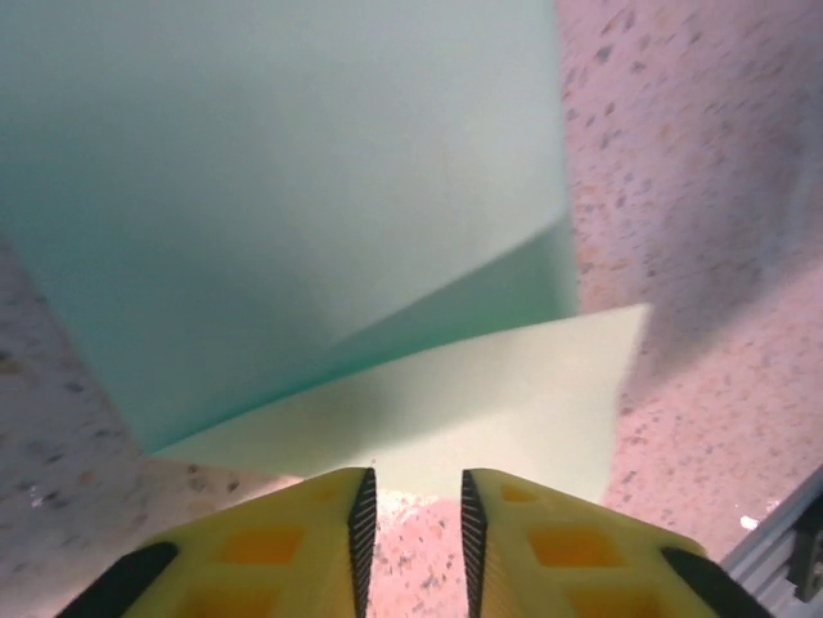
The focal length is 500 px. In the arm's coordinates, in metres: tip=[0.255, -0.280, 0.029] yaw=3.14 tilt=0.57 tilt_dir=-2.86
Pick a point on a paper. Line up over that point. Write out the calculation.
Paper: at (266, 198)
Where the gripper would land: (373, 443)
Error right in the image ~ -0.018 m
Error up in the image ~ 0.054 m
Image right, in the arm's axes = (cos(yaw), sin(yaw)) = (cos(3.14), sin(3.14)) = (-1.000, 0.002)
Image up, in the arm's axes = (-sin(yaw), cos(yaw)) = (-0.002, -1.000)
Move = error right * image right + error up * image up = -0.018 * (-1.000, 0.002) + 0.054 * (-0.002, -1.000) = (0.018, -0.054) m
New position = tip + move = (0.255, -0.280) + (0.018, -0.054) = (0.273, -0.334) m
Distance to move = sqrt(0.018**2 + (-0.054)**2) = 0.057 m
Lined up already (within 0.02 m)? 0.057 >= 0.02, so no
